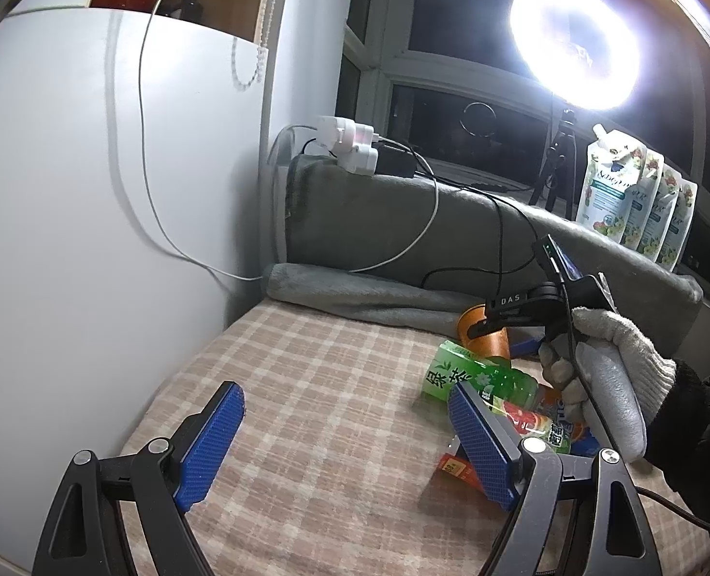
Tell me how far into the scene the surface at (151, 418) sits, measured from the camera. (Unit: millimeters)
Approx. 224 mm.
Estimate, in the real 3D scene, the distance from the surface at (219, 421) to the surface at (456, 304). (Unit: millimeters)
Approx. 379 mm.
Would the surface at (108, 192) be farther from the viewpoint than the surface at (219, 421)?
Yes.
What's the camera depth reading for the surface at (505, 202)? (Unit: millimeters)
Approx. 369 mm.
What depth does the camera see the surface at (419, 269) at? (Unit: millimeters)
Approx. 431 mm.
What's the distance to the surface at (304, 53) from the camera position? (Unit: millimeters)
Approx. 415 mm.
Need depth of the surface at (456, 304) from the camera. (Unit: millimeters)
Approx. 412 mm.
